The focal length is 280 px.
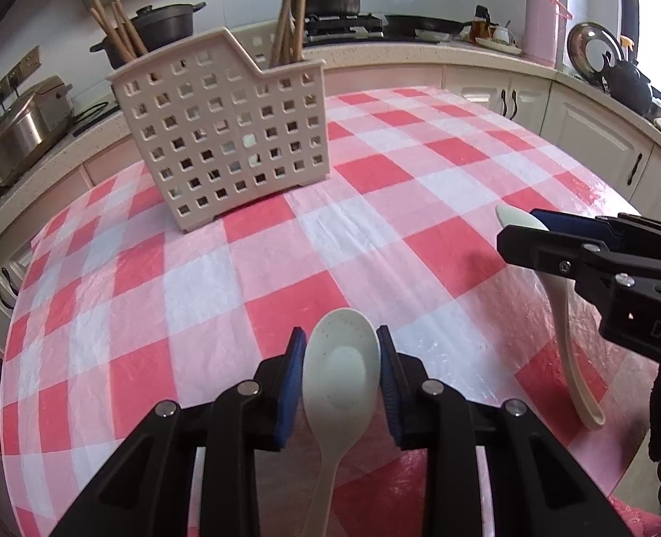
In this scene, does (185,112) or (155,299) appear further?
(155,299)

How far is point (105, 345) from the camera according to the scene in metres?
0.151

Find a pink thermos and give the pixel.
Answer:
(542, 17)

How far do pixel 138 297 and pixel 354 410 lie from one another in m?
0.175

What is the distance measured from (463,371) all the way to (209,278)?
0.550 ft

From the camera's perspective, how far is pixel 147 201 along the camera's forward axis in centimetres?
26.9

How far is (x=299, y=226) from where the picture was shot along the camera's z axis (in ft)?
0.678

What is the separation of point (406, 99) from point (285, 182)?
327 millimetres

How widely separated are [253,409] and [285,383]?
0.048ft

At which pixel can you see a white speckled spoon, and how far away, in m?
[339, 377], 0.110 m

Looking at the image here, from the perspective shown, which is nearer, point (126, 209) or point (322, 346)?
point (322, 346)

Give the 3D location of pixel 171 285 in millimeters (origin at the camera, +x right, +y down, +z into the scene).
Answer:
(-116, 12, 181)

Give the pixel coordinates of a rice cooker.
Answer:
(24, 127)

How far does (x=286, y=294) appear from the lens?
168 millimetres

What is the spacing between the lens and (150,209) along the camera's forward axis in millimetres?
254

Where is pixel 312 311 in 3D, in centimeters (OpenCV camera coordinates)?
(-1.0, 2.4, 15.9)

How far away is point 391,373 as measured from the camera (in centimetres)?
9.0

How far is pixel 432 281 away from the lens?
6.46 inches

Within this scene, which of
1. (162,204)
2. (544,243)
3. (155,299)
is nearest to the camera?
(544,243)

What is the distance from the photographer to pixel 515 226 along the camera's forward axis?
0.107 meters

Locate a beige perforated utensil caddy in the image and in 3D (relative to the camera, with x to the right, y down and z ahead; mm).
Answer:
(224,135), at (-77, -95, 175)
